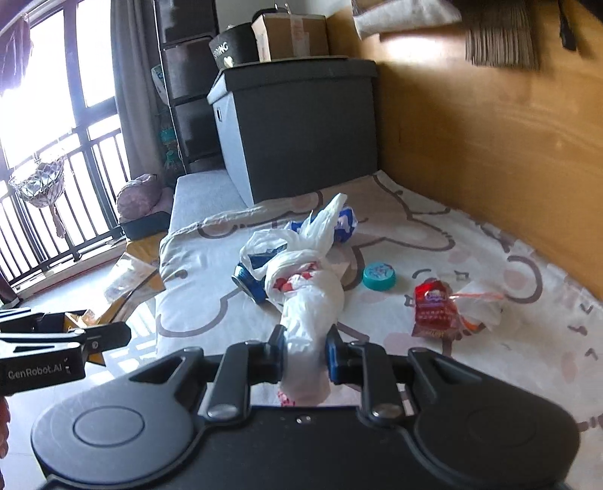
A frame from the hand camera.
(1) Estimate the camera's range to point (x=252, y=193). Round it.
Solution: ~25 in.
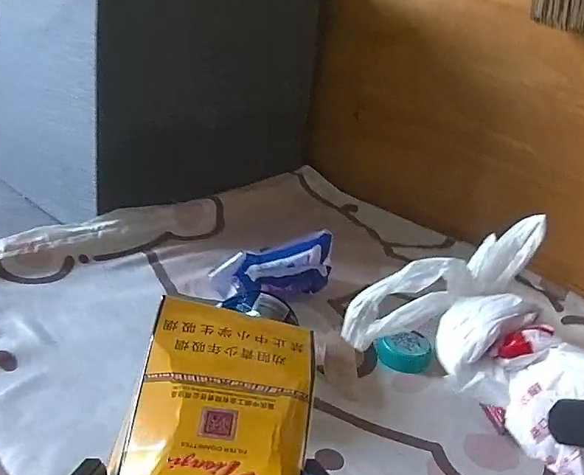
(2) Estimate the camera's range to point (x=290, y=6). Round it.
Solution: ~28 in.
